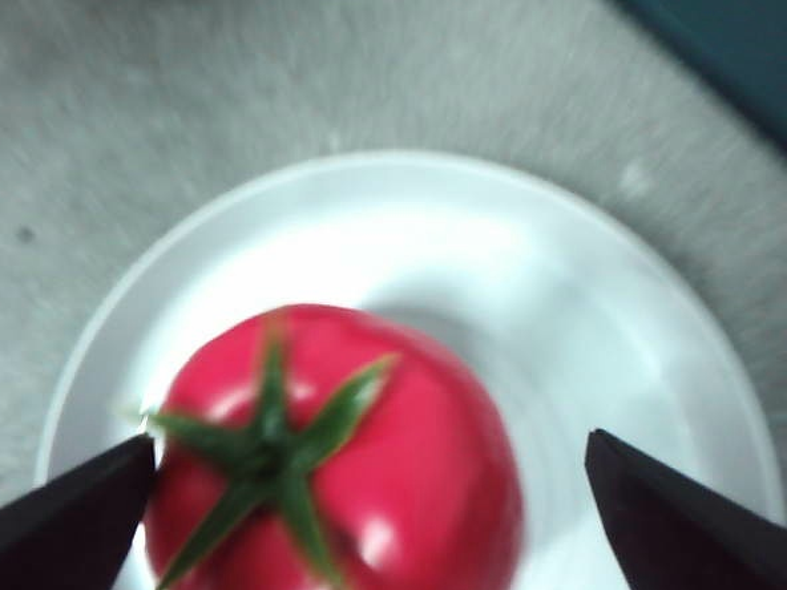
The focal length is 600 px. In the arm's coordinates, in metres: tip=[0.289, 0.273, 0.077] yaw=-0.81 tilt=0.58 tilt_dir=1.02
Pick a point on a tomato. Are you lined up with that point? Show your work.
Tomato: at (337, 469)
Going straight down, the gripper lands at: (376, 450)
Offset right in the image ≈ -0.003 m
Offset up in the image ≈ -0.002 m
Image right, in the arm's axes = (cos(yaw), sin(yaw)) = (cos(-0.81), sin(-0.81)) = (0.689, -0.724)
Image up, in the arm's axes = (-sin(yaw), cos(yaw)) = (0.724, 0.689)
Move = offset right × image right + offset up × image up = -0.003 × (0.689, -0.724) + (-0.002) × (0.724, 0.689) = (-0.004, 0.001) m
Goal = tip + move = (0.289, 0.273) + (-0.004, 0.001) = (0.285, 0.274) m
Distance to move = √((-0.004)² + 0.001²) = 0.004 m
Lined up (within 0.02 m)? 0.004 < 0.02, so yes
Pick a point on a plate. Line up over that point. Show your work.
Plate: at (601, 295)
Going straight down, the gripper lands at: (376, 450)
Offset right in the image ≈ 0.055 m
Offset up in the image ≈ 0.040 m
Image right, in the arm's axes = (cos(yaw), sin(yaw)) = (cos(-0.81), sin(-0.81)) = (0.689, -0.724)
Image up, in the arm's axes = (-sin(yaw), cos(yaw)) = (0.724, 0.689)
Move = offset right × image right + offset up × image up = 0.055 × (0.689, -0.724) + 0.040 × (0.724, 0.689) = (0.067, -0.012) m
Goal = tip + move = (0.289, 0.273) + (0.067, -0.012) = (0.356, 0.261) m
Distance to move = √(0.067² + (-0.012)²) = 0.068 m
Lined up before moving (within 0.02 m)? 0.068 ≥ 0.02, so no
